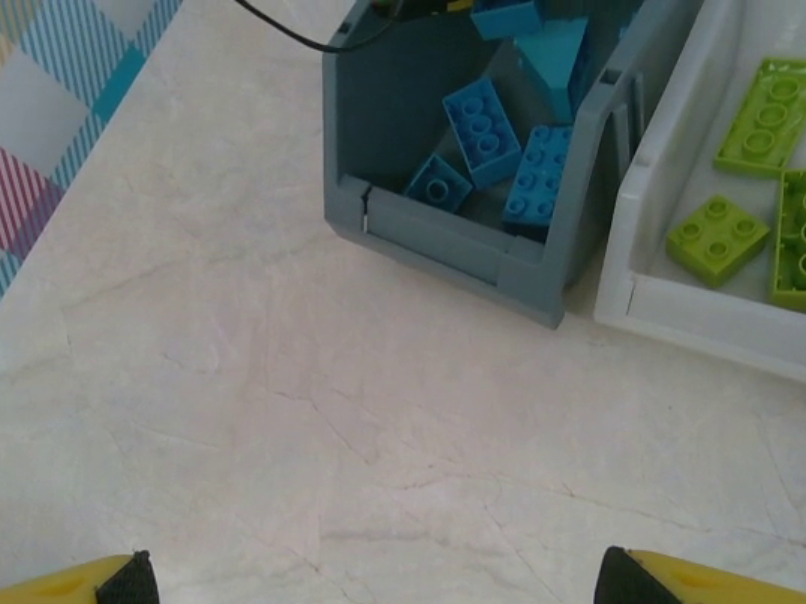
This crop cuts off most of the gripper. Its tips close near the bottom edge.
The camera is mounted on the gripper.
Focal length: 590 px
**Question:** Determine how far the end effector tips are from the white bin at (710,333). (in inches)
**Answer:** About 9 in straight-line.

